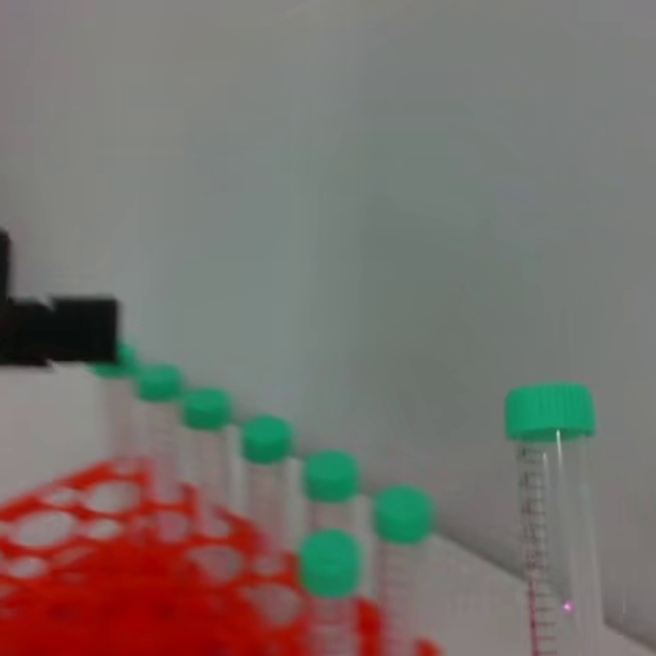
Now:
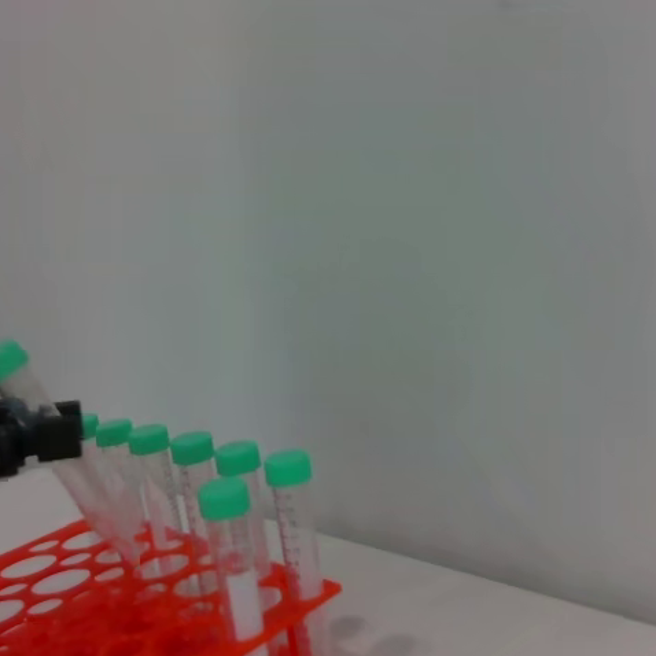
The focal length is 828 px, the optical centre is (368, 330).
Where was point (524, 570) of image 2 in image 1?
[611, 604]
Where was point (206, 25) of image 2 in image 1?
out of view
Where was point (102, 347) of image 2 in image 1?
[130, 236]
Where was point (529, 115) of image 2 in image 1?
out of view
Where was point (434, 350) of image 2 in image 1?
[556, 346]
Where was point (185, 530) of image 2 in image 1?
[241, 516]
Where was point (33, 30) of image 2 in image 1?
out of view
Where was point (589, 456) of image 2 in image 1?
out of view
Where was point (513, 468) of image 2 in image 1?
[627, 499]
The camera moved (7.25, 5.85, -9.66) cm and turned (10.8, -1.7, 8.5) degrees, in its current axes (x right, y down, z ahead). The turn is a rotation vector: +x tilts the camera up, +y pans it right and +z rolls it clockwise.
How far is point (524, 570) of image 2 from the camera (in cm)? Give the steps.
In image 1: (611, 604)
Lens distortion: small
Corrected for the turn = (611, 604) rotated by (-10.8, 1.7, -8.5) degrees = (713, 748)
Parallax in x = 713 - 524 = 189 px
Pixels from centre = 713 - 368 = 345 px
Depth = (focal length × move right - pixels from centre × move ahead) / parallax = (828 × 7.25 - 345 × (-9.66)) / 189 = (6003 - (-3332.7)) / 189 = 9335.7 / 189 = 49.4 cm
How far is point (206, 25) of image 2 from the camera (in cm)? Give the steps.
In image 1: out of view, so can't triangulate
Depth ≈ 55.5 cm
